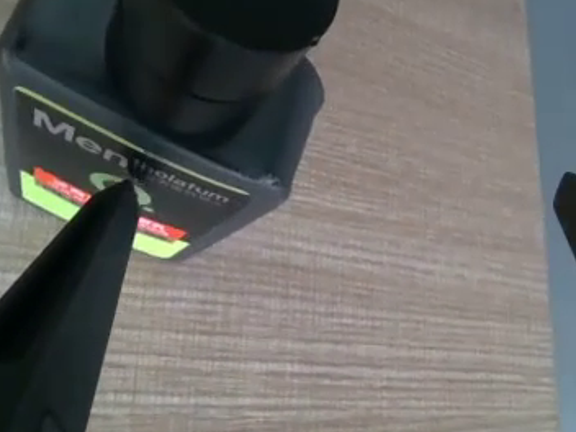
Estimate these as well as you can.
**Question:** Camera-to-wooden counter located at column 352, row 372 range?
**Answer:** The estimated depth of the wooden counter located at column 352, row 372 from the camera is 21.6 centimetres.

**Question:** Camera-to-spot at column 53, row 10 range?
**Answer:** The estimated depth of the spot at column 53, row 10 from the camera is 9.7 centimetres.

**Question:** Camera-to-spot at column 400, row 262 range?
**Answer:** The estimated depth of the spot at column 400, row 262 from the camera is 23.8 centimetres.

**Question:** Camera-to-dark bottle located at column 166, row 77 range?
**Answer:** The estimated depth of the dark bottle located at column 166, row 77 from the camera is 8.4 centimetres.

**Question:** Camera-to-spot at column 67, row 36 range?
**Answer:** The estimated depth of the spot at column 67, row 36 from the camera is 9.7 centimetres.

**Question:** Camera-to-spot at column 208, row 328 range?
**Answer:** The estimated depth of the spot at column 208, row 328 from the camera is 19.3 centimetres.

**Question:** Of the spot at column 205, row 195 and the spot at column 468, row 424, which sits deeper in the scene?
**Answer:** Given the spot at column 205, row 195 and the spot at column 468, row 424, the farther one from the lens is the spot at column 468, row 424.

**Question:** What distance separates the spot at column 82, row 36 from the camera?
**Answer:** The depth of the spot at column 82, row 36 is 9.8 centimetres.

